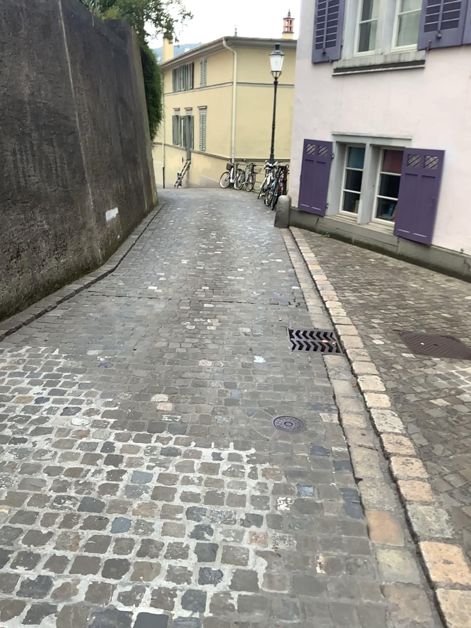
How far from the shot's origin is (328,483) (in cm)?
230

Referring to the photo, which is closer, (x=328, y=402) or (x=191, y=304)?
(x=328, y=402)

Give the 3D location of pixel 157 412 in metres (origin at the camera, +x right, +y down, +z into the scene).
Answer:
(-0.42, 0.57, 2.83)

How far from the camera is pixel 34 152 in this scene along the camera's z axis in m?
4.33

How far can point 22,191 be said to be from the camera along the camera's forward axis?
4.22 metres

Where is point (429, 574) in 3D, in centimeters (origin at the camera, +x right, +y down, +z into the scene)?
(68, 93, 182)

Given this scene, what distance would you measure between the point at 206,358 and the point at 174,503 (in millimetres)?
1505

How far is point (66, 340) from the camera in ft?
12.2

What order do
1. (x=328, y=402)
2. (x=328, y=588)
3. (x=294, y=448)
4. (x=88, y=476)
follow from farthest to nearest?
(x=328, y=402)
(x=294, y=448)
(x=88, y=476)
(x=328, y=588)

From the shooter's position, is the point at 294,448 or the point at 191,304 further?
the point at 191,304

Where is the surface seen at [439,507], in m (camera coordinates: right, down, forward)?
(0.84, 0.82, 2.13)

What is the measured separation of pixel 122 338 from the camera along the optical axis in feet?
12.5

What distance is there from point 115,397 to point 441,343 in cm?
259

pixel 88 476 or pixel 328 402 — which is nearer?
pixel 88 476

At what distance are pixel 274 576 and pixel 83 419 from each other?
4.40ft

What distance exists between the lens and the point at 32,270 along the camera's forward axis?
437 cm

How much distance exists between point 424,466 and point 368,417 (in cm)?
48

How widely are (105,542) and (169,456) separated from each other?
1.92 ft

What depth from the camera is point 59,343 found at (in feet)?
12.0

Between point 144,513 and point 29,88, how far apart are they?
3.67 meters

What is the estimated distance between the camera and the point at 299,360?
11.8 feet

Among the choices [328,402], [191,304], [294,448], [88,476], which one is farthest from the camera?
[191,304]

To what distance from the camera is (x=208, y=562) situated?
6.03 ft
